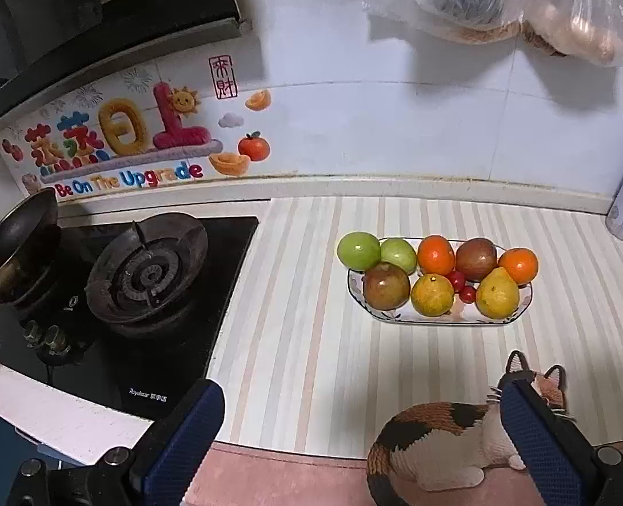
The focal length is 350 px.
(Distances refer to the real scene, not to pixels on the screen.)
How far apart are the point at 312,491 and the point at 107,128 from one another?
2.480ft

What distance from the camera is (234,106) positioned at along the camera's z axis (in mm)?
576

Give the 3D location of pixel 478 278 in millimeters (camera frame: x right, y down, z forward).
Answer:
(238, 34, 461)

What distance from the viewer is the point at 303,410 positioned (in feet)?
1.322

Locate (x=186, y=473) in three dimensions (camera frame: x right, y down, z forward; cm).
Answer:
(-3.9, 6.2, 8.3)

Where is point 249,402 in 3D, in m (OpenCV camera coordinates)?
(-0.085, 0.190, 0.419)

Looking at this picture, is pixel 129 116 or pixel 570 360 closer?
pixel 570 360

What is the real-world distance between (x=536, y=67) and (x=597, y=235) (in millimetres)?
360

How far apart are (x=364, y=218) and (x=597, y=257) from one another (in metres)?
0.454

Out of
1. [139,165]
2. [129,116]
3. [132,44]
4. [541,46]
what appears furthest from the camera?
[139,165]

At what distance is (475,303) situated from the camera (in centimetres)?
46.2

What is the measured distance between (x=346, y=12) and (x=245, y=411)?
0.571 metres

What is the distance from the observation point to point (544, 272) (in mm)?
490

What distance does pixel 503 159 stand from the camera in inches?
22.08

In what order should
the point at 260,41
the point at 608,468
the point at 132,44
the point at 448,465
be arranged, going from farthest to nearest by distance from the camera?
the point at 260,41 → the point at 132,44 → the point at 448,465 → the point at 608,468

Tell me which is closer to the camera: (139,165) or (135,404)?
(135,404)

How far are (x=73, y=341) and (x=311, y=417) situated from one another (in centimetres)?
46.1

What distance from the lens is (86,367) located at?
0.480 metres

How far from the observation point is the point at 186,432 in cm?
8.6

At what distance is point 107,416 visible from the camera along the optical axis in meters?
0.422

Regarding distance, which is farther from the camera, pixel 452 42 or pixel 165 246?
pixel 165 246

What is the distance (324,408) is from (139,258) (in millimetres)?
436

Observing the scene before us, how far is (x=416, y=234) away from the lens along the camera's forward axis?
0.584 metres
